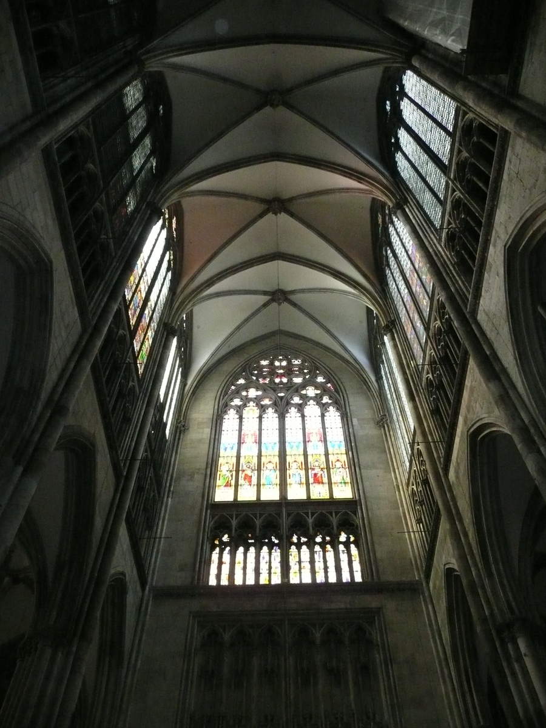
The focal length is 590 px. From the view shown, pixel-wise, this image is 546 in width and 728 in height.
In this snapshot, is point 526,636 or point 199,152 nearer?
point 526,636

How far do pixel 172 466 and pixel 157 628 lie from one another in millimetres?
4780

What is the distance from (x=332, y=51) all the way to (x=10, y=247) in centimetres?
933

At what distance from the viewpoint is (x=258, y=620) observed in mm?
12586

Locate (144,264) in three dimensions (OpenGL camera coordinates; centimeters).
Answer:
(-299, 230, -1359)

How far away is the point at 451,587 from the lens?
37.0ft

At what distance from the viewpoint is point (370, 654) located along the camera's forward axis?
39.5 feet

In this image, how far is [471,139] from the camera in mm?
9367

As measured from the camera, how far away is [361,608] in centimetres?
1270

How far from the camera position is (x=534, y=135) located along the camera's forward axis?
6723 mm

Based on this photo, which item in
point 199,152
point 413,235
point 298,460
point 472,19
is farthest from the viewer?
point 298,460

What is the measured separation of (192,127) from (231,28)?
2.54 meters

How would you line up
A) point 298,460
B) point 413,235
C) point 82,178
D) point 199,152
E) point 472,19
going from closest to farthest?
point 472,19 → point 82,178 → point 413,235 → point 199,152 → point 298,460

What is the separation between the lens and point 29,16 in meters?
7.92

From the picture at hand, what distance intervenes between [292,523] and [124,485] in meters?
5.39

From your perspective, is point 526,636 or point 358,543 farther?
point 358,543

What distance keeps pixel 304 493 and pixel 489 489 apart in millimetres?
7062

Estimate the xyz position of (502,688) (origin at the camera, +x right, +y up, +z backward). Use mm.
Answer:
(3116, -4413, -7973)

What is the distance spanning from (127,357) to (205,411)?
281 inches

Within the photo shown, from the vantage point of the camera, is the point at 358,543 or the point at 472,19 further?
the point at 358,543

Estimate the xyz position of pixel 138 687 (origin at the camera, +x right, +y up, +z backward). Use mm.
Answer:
(-2655, -6354, -11523)

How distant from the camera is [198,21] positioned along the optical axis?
12.1 m

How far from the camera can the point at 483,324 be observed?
8.88 metres
